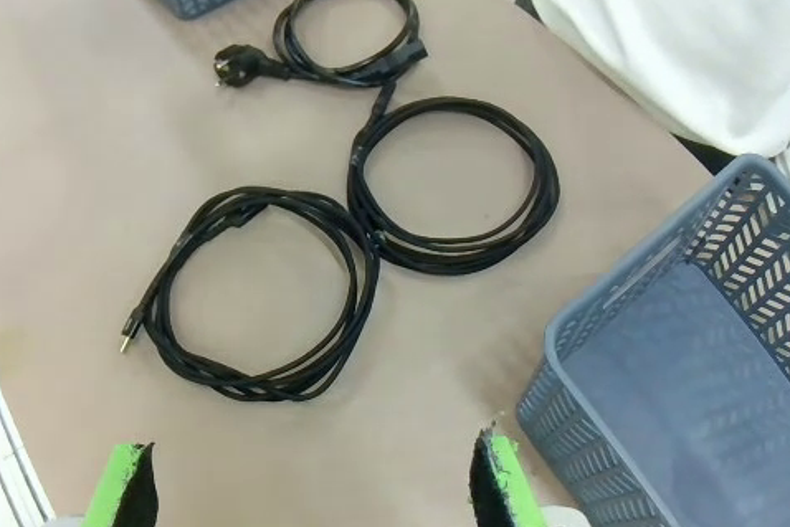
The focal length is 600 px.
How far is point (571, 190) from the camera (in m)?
0.451
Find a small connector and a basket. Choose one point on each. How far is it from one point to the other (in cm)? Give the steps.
Small connector: at (240, 65), depth ≈ 50.5 cm
Basket: at (685, 405), depth ≈ 36.6 cm
Gap across the image ≈ 43.5 cm
Depth gap = 50.5 - 36.6 = 13.9 cm
Total distance = √(gap across the image² + depth gap²) = √(43.5² + 13.9²) = 45.7 cm
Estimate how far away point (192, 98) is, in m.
0.531
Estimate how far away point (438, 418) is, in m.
0.389
